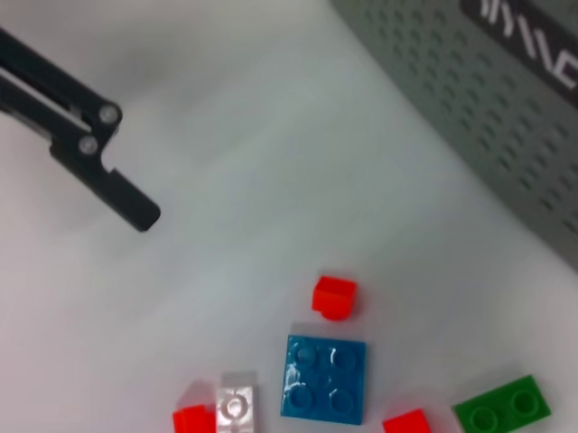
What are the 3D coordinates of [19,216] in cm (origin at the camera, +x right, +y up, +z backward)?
(-13.1, 0.2, -26.4)

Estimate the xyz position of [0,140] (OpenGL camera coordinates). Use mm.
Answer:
(-148, 40, -278)

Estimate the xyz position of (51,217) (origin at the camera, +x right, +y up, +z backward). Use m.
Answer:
(-0.115, 0.001, -0.260)

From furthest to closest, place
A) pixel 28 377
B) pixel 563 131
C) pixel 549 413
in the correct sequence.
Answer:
pixel 28 377 > pixel 549 413 > pixel 563 131

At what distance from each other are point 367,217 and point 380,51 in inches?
2.77

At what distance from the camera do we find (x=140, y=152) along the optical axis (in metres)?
0.263

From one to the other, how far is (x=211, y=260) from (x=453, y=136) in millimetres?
114

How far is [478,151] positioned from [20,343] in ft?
0.688

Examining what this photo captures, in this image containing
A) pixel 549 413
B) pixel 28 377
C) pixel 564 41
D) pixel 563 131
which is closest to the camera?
pixel 564 41

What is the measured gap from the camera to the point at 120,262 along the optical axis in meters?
0.248

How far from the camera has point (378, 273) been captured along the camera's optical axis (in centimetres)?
22.8

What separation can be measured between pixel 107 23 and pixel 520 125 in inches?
8.63

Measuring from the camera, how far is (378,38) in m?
0.224

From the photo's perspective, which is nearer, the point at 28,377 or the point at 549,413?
the point at 549,413

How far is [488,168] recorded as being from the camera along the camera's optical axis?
0.681 ft

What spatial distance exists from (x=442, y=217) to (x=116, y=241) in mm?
146

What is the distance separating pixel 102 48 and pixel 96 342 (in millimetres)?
150

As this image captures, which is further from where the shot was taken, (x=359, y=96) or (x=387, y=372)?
(x=359, y=96)

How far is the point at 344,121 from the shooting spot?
251 millimetres

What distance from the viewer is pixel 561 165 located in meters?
0.164

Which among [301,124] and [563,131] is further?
[301,124]

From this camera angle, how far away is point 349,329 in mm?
223

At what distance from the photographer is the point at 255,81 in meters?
0.265
